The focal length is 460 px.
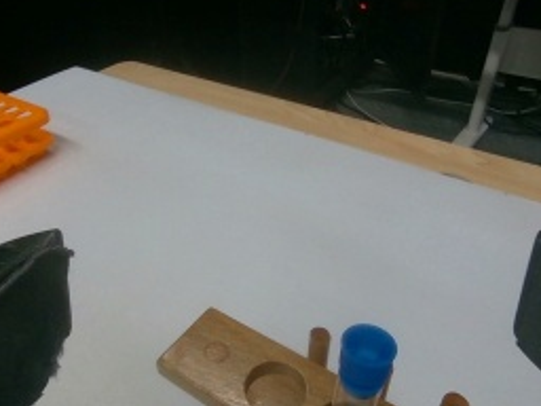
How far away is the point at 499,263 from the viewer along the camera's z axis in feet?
1.12

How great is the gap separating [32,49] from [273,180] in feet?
3.85

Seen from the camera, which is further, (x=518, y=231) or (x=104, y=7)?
(x=104, y=7)

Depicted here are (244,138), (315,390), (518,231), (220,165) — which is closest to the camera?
(315,390)

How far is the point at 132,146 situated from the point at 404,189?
280mm

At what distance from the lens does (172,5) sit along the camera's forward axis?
5.315 feet

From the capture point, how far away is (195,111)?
1.808 feet

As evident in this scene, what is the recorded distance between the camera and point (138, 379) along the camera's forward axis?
10.41 inches

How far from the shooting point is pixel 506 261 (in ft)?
1.13

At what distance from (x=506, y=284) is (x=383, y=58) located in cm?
198.4

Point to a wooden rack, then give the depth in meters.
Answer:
(220, 354), 0.180 meters

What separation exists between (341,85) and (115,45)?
0.95 m

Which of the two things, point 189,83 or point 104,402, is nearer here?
point 104,402

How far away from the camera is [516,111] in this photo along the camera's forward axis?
1.89m

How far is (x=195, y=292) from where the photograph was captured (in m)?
0.32

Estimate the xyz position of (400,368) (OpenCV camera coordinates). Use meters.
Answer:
(0.076, 0.098, 0.271)

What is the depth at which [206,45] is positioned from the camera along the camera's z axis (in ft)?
5.49

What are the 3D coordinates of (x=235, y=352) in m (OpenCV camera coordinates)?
(-0.014, 0.060, 0.181)
